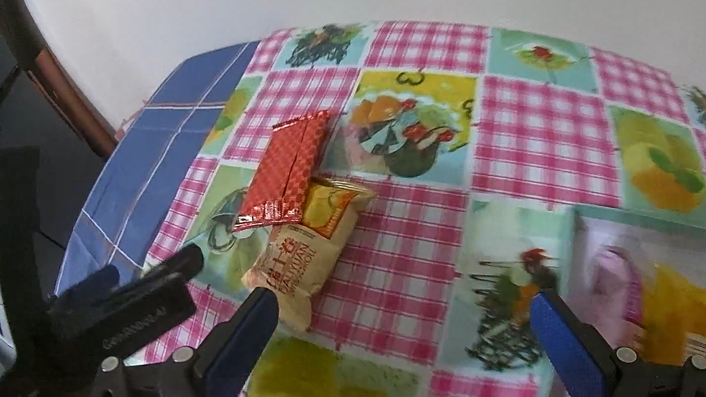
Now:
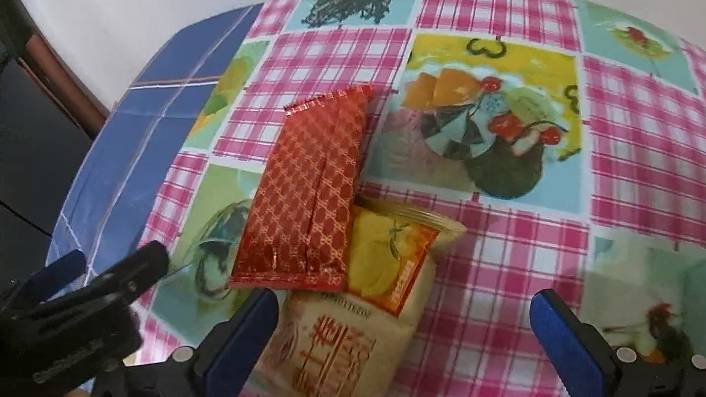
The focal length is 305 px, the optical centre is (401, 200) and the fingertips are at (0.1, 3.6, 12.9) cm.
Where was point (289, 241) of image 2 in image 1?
[272, 200]
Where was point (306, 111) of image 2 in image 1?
[287, 128]
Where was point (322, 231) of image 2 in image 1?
[291, 194]
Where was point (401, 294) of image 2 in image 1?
[332, 227]
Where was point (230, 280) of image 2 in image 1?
[233, 235]
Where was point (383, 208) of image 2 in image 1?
[328, 183]
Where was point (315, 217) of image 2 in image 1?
[288, 187]
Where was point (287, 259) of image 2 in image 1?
[270, 210]
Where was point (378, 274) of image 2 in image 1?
[320, 216]
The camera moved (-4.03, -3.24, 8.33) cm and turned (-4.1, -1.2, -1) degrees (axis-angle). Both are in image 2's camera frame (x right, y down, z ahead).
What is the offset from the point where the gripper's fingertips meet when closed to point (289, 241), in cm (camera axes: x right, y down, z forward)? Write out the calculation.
In image 1: (272, 200)
Lens distortion: small
Without the rotation = (272, 200) rotated by (4.1, 1.2, 1) degrees = (279, 176)
Shift in y = 176 - 241 = -65 px
Pixels from centre = 176 - 200 = -24 px
Depth = (focal length · move down - pixels from centre · move ahead) / shift = (305 · (-3.24) - (-24) · 8.33) / (-65) = (-988.2 - (-199.92)) / (-65) = -788.28 / (-65) = 12.1 cm
Right of the camera ≈ -4.7 cm
Down from the camera ≈ 1.7 cm
From the fingertips = (right, down, depth) - fingertips = (-4.7, 1.7, 12.1) - (0.1, 3.6, 12.9) = (-4.8, -1.9, -0.8) cm
Between the fingers? no
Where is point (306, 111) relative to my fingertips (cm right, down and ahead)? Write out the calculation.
In image 1: (287, 128)
Lens distortion: too large to triangulate
Depth ≈ 16.6 cm
Right of the camera ≈ -5.5 cm
Down from the camera ≈ -5.2 cm
From the fingertips = (right, down, depth) - fingertips = (-5.5, -5.2, 16.6) - (0.1, 3.6, 12.9) = (-5.6, -8.8, 3.7) cm
Between the fingers? no
